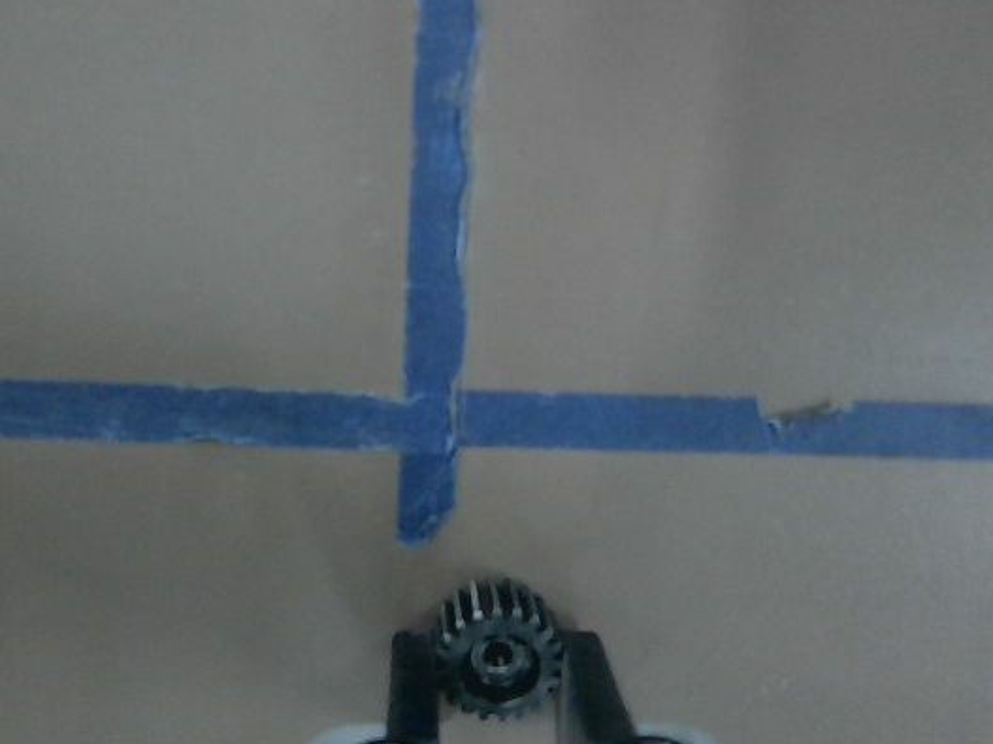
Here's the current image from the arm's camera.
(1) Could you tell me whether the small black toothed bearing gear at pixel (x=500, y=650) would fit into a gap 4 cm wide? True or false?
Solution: true
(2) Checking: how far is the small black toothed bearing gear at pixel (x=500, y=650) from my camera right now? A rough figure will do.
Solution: 15 cm
